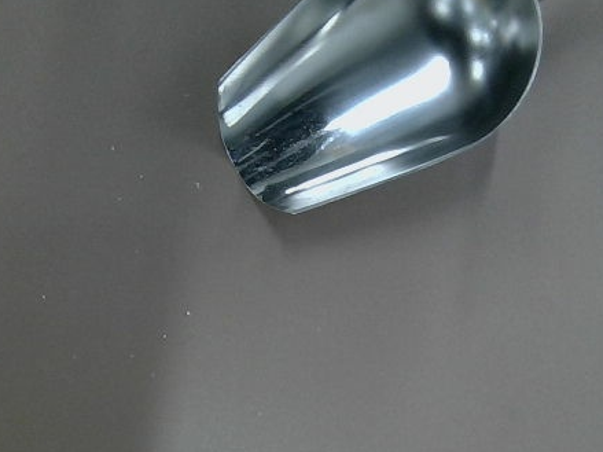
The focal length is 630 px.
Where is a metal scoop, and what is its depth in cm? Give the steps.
Pixel: (375, 81)
Edges: (221, 131), (540, 15)
Apparent span = sqrt((540 - 221)^2 + (131 - 15)^2) = 339 px
True span ≈ 14.8 cm
Depth = focal length * true span / apparent span = 630 * 14.8 / 339 = 27.5 cm
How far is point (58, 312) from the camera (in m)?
0.313
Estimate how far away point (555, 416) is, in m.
0.327
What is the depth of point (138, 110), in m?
0.308
